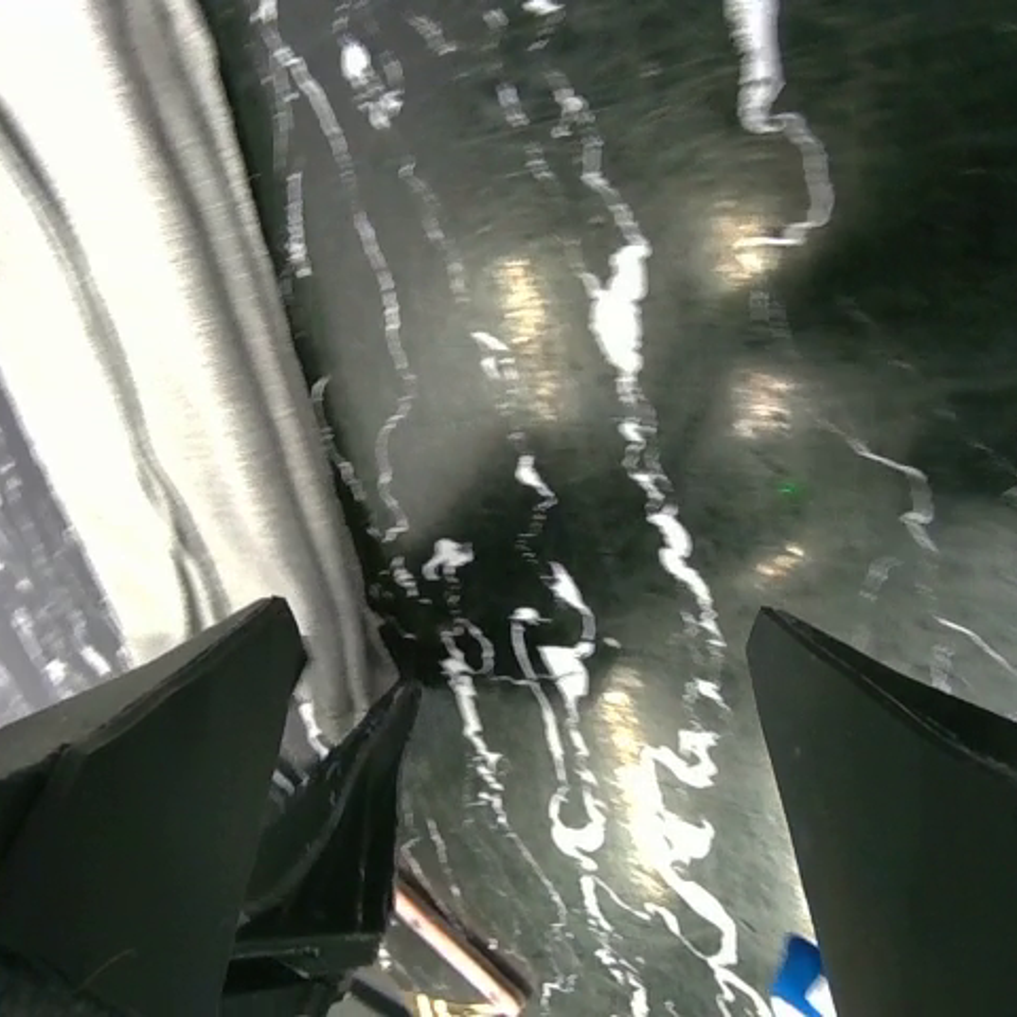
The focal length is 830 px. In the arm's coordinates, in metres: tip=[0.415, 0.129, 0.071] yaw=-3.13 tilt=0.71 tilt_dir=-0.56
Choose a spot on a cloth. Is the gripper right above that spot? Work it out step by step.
Cloth: at (56, 143)
Spot straight below the gripper: (671, 493)
Gap right in the picture ≈ -0.204 m
Gap up in the picture ≈ 0.068 m
Picture right, in the arm's axes = (cos(yaw), sin(yaw)) = (cos(-3.13), sin(-3.13)) = (-1.000, -0.012)
Picture up, in the arm's axes = (-sin(yaw), cos(yaw)) = (0.012, -1.000)
Move = gap right × picture right + gap up × picture up = -0.204 × (-1.000, -0.012) + 0.068 × (0.012, -1.000) = (0.205, -0.066) m
Goal = tip + move = (0.415, 0.129) + (0.205, -0.066) = (0.620, 0.063) m
Length of the move = √(0.205² + (-0.066)²) = 0.215 m
Lined up (within 0.02 m)? 0.215 ≥ 0.02, so no
